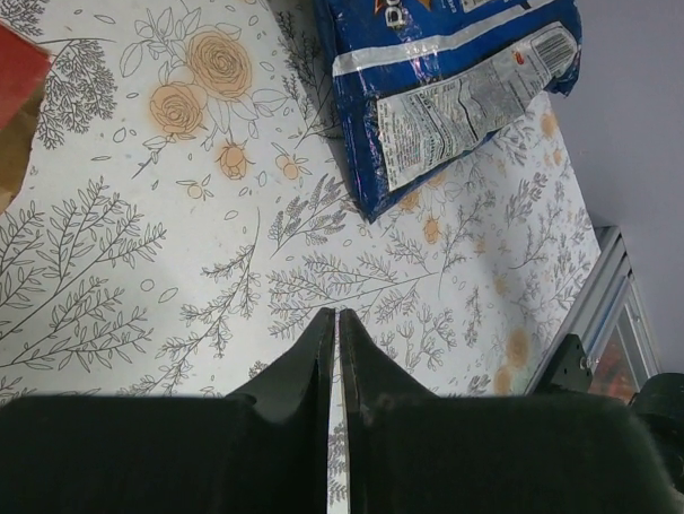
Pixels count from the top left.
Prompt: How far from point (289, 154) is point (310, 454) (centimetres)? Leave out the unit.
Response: 23.0

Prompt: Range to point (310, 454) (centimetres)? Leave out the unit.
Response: 6.8

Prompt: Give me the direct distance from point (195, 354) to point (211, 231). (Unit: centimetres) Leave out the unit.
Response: 6.6

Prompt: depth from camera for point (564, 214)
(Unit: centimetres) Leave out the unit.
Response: 51.0

